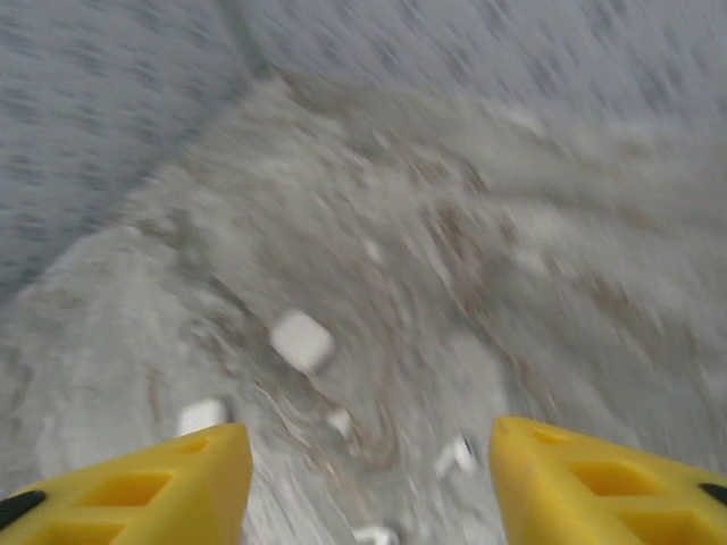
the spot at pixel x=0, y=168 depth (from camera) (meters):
0.609
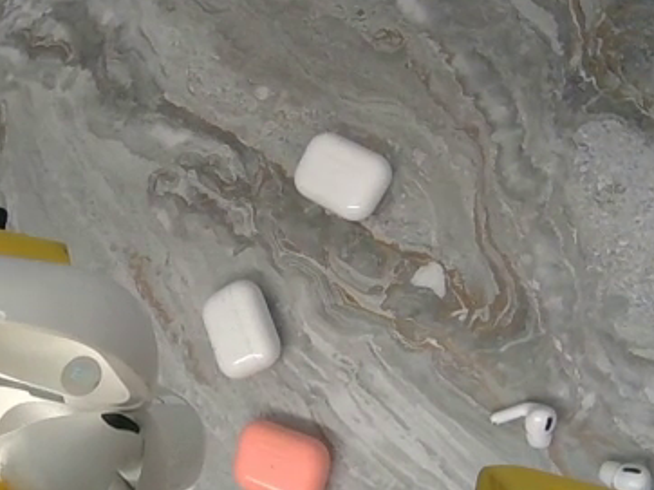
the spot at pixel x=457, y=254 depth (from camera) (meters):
0.424
